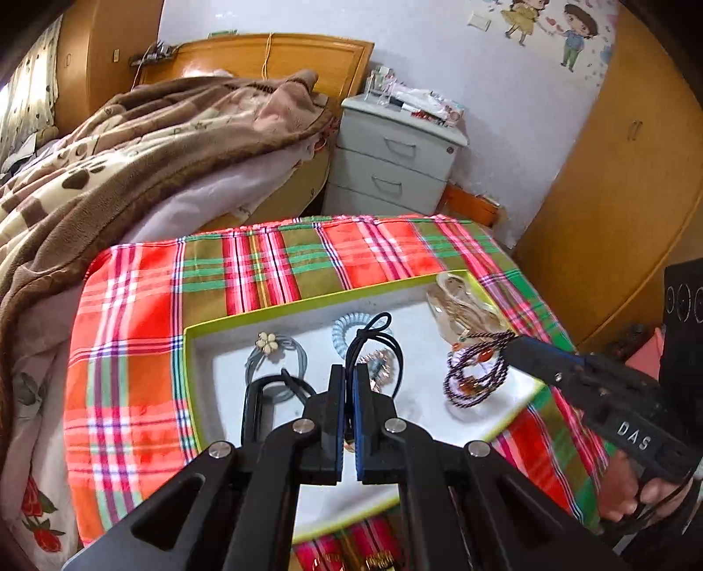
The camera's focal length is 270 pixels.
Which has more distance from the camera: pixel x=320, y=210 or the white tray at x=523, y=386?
Pixel x=320, y=210.
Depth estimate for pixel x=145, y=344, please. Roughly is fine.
Approx. 17cm.
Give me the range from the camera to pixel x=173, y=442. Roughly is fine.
Approx. 14cm.
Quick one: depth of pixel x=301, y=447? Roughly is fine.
Approx. 7cm.
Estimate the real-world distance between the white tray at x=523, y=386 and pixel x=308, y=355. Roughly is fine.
Approx. 21cm.
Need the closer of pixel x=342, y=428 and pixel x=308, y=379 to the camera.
Pixel x=342, y=428.
